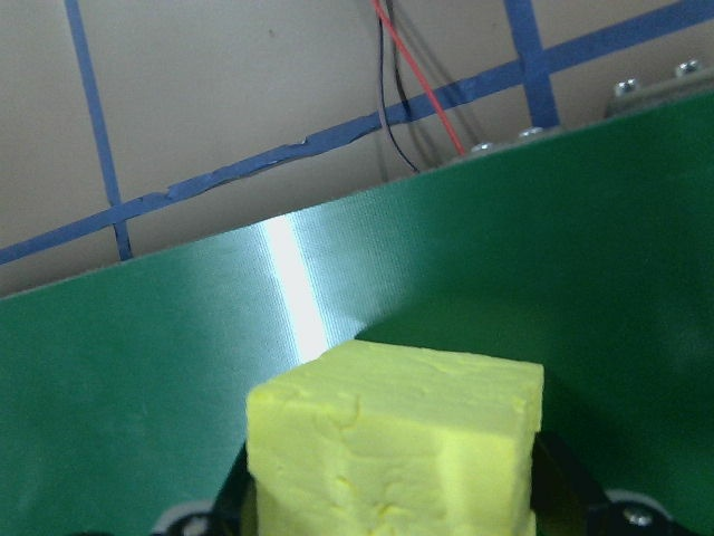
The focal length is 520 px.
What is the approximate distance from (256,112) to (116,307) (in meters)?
0.116

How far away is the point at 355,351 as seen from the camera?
15.8cm

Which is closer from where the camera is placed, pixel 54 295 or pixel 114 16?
pixel 54 295

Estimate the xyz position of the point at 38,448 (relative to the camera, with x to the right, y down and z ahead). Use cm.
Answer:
(-14.9, 8.4, 23.7)

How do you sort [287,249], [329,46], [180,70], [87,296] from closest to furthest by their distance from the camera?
[287,249] < [87,296] < [329,46] < [180,70]

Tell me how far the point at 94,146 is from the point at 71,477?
18.4 cm

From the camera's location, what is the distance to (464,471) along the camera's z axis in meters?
0.106

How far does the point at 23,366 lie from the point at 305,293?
15.3 centimetres

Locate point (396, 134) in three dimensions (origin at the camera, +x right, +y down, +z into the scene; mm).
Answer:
(16, -60, 232)

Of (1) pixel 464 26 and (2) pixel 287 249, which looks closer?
(2) pixel 287 249

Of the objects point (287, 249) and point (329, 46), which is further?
point (329, 46)

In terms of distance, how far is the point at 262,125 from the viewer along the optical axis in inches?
10.18

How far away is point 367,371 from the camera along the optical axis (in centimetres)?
13.7

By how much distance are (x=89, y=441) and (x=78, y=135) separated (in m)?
0.184

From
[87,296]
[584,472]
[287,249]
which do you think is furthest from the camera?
[87,296]

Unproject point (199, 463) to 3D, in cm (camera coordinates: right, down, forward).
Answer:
(-6.3, 7.7, 20.1)

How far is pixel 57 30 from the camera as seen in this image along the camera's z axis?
0.309 metres

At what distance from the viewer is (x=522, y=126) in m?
0.211

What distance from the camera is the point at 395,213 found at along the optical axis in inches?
6.30

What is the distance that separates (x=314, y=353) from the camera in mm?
177

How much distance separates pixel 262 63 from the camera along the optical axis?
256mm

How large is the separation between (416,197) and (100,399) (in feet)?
0.528

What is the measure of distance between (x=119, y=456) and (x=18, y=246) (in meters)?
0.197
